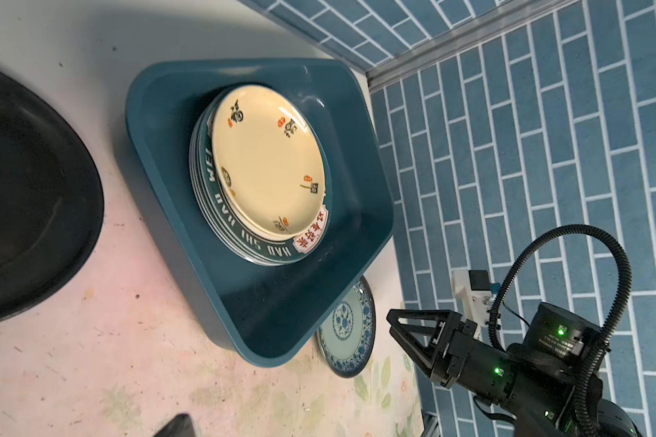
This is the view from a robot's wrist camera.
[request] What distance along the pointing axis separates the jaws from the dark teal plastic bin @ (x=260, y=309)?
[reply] Roughly 23.1 cm ahead of the tips.
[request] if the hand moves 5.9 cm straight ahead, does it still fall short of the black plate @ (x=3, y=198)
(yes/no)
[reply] Yes.
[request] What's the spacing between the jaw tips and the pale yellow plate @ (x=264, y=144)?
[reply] The fingertips are 31.7 cm from the pale yellow plate @ (x=264, y=144).
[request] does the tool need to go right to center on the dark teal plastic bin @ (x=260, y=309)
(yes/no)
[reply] No.
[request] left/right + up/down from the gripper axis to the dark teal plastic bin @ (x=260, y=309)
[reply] To line the gripper up with the dark teal plastic bin @ (x=260, y=309) in its own frame, it should move 9.9 cm left and 14.1 cm down.
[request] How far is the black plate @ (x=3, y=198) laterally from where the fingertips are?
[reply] Around 21.6 cm left.
